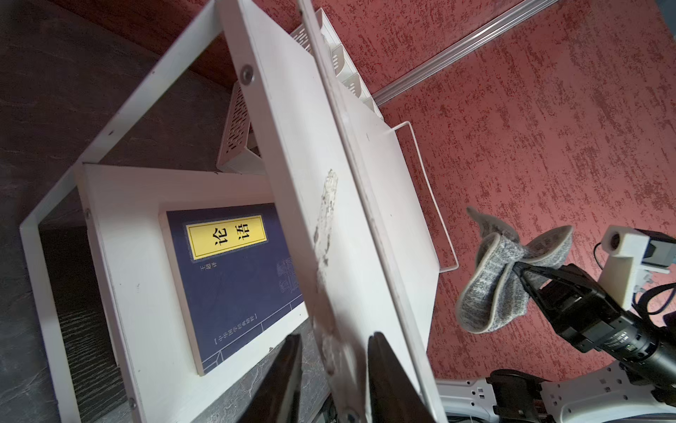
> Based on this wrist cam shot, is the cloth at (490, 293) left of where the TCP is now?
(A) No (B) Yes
(A) No
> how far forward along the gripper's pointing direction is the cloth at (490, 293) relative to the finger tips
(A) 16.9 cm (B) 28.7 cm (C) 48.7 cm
(A) 16.9 cm
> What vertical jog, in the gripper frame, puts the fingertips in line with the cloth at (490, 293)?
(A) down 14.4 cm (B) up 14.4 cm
(A) down 14.4 cm
